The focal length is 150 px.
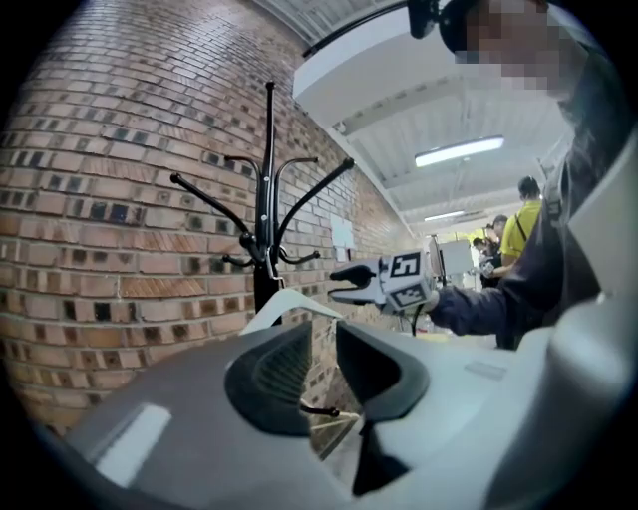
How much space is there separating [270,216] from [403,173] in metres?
3.000

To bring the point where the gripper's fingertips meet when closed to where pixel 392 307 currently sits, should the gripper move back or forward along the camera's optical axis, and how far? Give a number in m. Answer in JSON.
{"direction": "forward", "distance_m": 0.136}

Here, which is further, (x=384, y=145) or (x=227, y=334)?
(x=384, y=145)

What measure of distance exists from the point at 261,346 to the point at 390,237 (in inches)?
95.37

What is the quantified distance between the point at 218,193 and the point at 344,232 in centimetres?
80.7

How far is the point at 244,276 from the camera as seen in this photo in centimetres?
46.8

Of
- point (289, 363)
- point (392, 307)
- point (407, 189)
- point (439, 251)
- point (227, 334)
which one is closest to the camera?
point (289, 363)

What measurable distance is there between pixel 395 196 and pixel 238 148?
3.559m

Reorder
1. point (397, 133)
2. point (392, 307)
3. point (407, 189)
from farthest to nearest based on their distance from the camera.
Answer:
point (407, 189)
point (397, 133)
point (392, 307)

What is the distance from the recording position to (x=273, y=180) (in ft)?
1.071

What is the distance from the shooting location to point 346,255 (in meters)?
1.023

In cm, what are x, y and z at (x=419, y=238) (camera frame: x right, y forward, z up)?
(328.0, 442.6, 39.8)

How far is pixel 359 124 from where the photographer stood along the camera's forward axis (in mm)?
1289

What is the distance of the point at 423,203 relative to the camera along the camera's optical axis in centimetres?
327.5

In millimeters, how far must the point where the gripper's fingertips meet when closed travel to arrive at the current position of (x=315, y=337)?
679

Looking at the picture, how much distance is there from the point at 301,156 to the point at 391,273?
2.745 feet

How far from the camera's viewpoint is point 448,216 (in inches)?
140.78

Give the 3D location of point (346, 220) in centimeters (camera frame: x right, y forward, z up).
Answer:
(19.9, 110.0, 22.5)

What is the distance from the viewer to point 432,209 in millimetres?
3512

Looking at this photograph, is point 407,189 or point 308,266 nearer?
point 308,266

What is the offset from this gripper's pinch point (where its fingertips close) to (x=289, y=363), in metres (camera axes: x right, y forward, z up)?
(-0.027, -0.031, -0.016)

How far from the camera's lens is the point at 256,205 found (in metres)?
0.307

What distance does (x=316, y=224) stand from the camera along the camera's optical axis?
0.810 metres

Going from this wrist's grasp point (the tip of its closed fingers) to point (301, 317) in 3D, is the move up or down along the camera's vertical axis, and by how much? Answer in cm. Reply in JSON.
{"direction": "down", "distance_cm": 24.3}

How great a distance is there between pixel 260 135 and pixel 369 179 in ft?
5.286

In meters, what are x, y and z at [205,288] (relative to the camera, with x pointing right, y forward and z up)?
(-0.328, 0.365, -0.109)

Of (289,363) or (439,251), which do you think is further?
(439,251)
